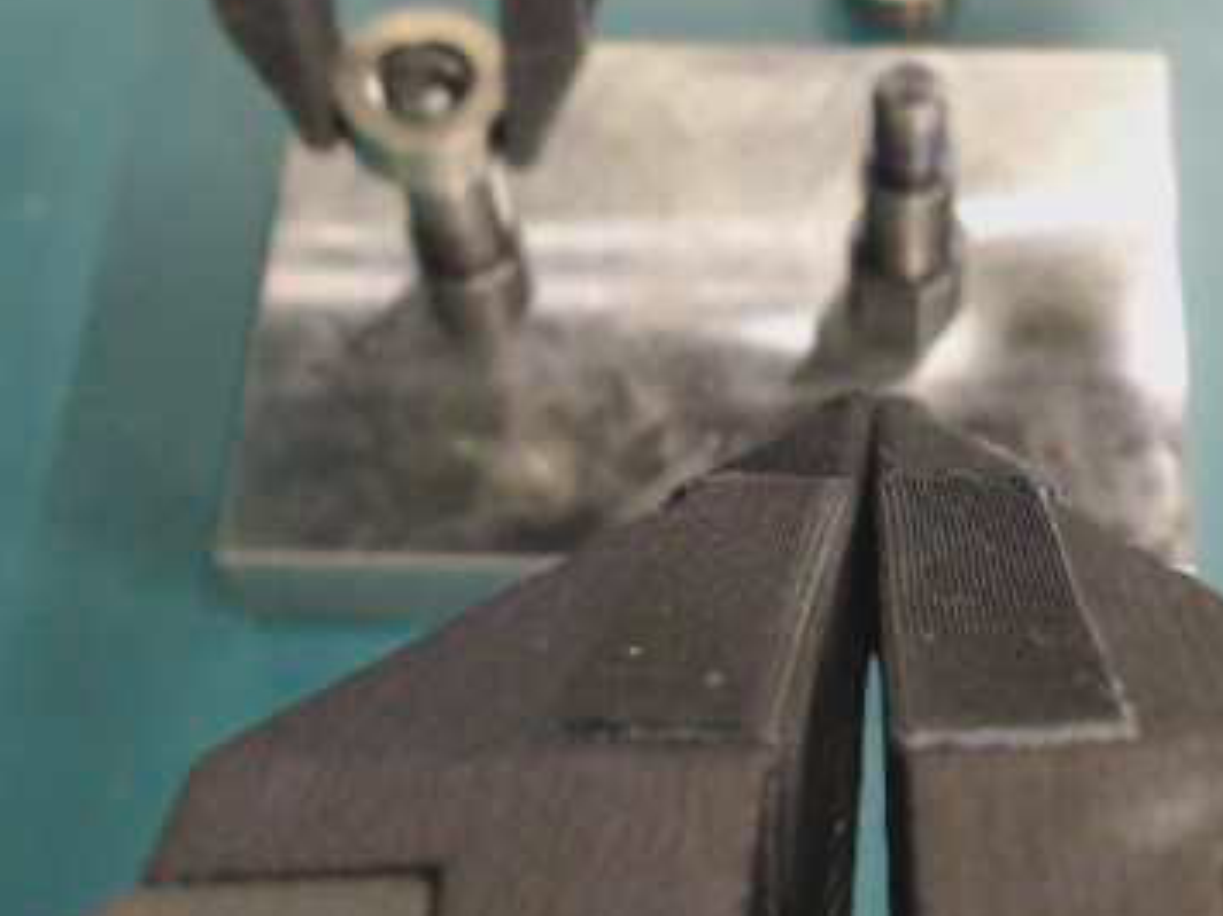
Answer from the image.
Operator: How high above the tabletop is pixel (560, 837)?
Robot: About 0.251 m
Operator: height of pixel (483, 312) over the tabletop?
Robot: About 0.028 m
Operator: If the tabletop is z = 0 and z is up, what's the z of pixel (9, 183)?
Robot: About 0.000 m
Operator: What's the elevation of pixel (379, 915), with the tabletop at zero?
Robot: About 0.252 m
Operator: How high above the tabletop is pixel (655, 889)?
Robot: About 0.252 m
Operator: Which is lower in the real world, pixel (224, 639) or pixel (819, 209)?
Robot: Pixel (224, 639)
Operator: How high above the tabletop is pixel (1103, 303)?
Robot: About 0.022 m
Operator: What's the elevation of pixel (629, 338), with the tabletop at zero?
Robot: About 0.022 m
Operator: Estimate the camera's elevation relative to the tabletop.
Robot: About 0.320 m
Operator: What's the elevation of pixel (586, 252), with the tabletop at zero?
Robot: About 0.022 m
